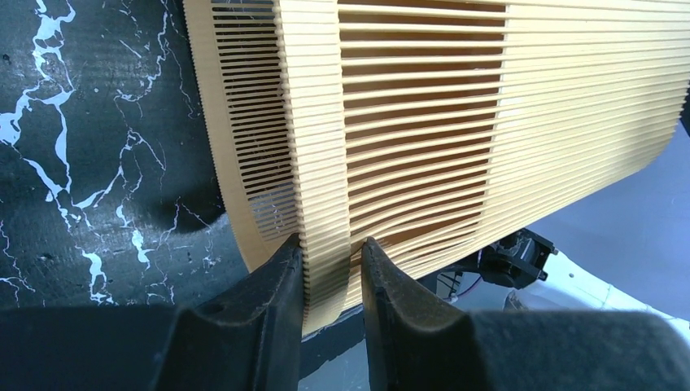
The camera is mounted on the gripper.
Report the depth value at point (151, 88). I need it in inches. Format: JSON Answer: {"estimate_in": 11.0}
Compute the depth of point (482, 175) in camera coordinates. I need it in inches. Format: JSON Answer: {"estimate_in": 6.5}
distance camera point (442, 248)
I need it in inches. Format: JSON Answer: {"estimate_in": 6.8}
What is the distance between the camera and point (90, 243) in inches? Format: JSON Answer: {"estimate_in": 10.5}
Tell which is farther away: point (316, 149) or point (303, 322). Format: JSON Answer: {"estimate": "point (303, 322)"}
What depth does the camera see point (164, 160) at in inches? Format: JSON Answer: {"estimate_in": 11.5}
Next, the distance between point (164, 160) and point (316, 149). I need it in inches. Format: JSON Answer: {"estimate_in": 9.0}
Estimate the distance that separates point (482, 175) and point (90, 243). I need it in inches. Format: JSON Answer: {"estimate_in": 11.0}
